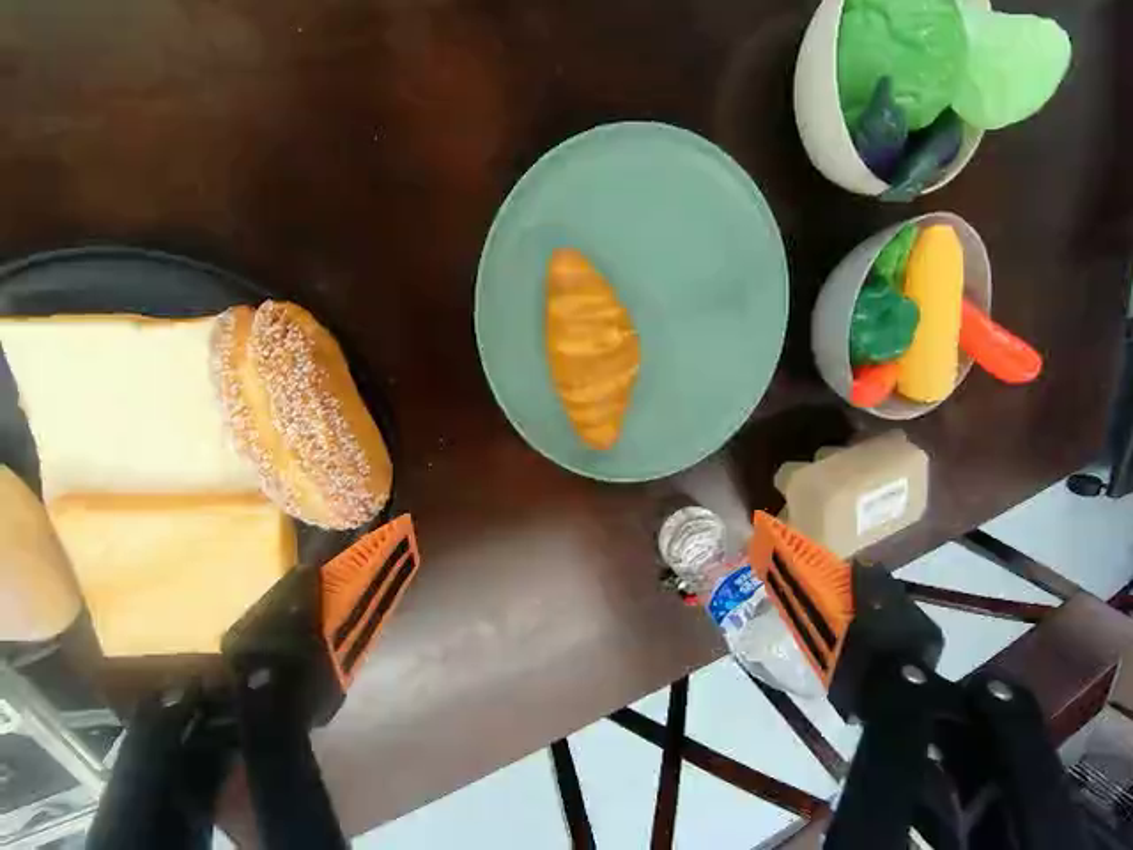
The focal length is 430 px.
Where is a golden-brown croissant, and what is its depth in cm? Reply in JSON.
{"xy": [592, 351], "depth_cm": 27.9}
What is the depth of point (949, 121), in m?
0.29
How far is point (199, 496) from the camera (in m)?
0.24
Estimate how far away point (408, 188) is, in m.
0.26
